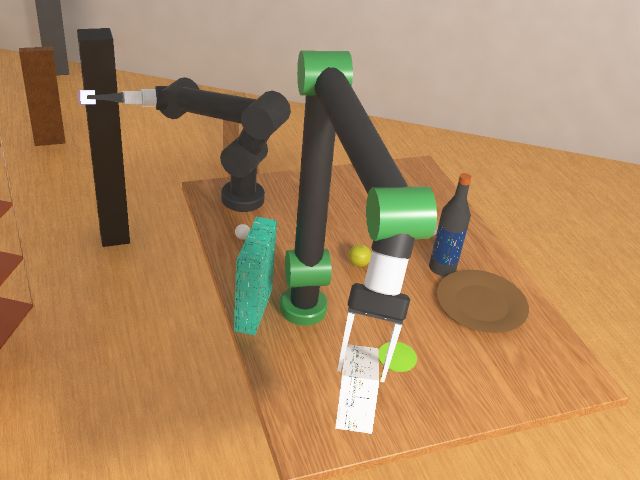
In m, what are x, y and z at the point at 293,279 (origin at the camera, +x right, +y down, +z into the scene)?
(-0.062, 0.092, 1.731)

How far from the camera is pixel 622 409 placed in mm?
2937

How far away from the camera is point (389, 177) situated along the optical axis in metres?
1.262

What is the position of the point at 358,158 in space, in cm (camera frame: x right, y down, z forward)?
(6.8, -14.5, 131.5)

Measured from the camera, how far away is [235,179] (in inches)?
83.76

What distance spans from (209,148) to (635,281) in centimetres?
234.5

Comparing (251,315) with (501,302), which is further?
(501,302)

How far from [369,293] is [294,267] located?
48.3 cm

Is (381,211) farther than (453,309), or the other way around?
(453,309)

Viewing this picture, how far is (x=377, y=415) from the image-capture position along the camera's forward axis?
1.622 m

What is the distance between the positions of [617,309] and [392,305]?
2.491 metres

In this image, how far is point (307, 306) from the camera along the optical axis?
1.808 metres

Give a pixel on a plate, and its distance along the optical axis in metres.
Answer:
(483, 301), 1.945 metres

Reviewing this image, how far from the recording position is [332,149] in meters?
1.583

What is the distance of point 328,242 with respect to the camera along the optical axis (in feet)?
6.849

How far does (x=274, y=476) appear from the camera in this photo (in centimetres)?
255.2

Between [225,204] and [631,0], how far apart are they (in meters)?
2.878

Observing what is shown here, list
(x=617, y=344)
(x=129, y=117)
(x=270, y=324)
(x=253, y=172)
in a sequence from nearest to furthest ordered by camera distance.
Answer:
(x=270, y=324) < (x=253, y=172) < (x=617, y=344) < (x=129, y=117)
